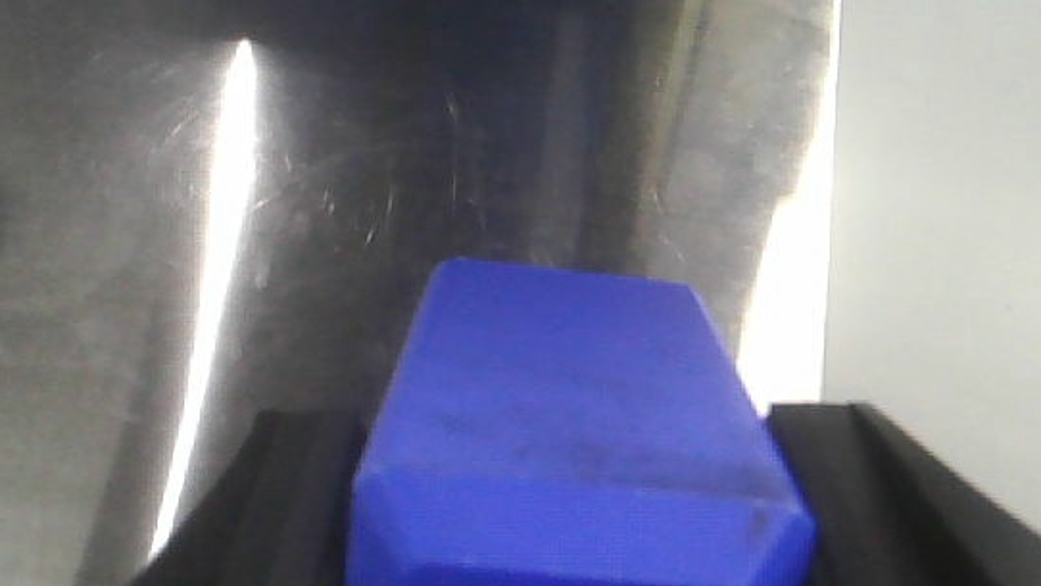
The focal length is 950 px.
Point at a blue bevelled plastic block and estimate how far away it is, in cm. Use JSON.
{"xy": [584, 525], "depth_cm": 7.9}
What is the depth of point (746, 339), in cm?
34.4
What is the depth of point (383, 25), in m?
0.36
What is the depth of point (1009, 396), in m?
1.10
